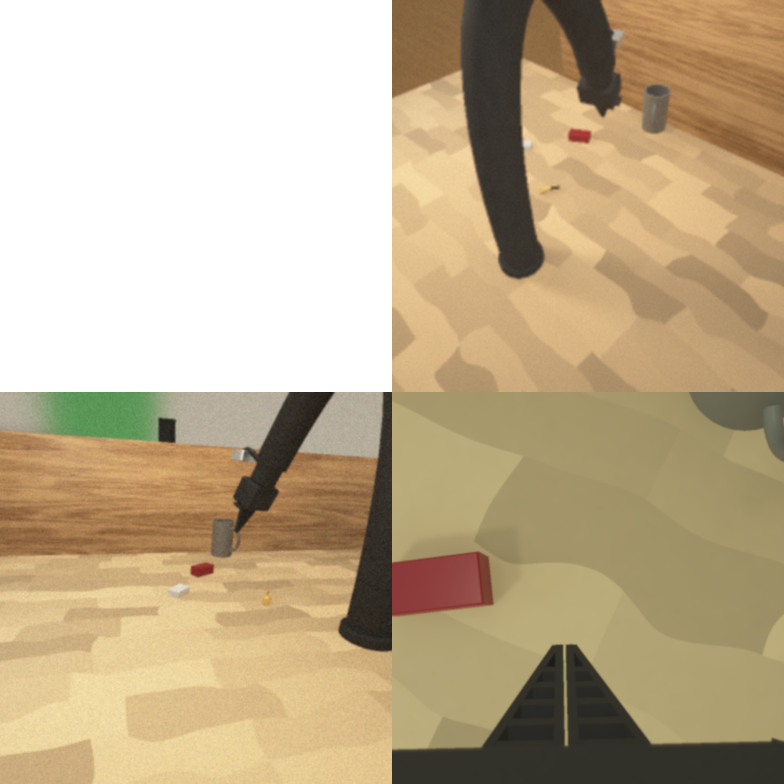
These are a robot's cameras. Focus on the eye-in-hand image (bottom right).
**What's the distance from my viewpoint to the point at (511, 612)?**
about 278 mm

**Find the distance between the block at (433, 585) and the camera.**
about 255 mm

**Work out which of the point at (462, 552) and the point at (755, 392) is closer to the camera.**
the point at (755, 392)

**Tell me the distance from the viewpoint to the point at (439, 693).**
about 276 mm

**is the point at (430, 515) closer than 100 mm to the camera
True or false?**
false

**does the camera sit more than 190 mm from the point at (525, 419)
True or false?**
true

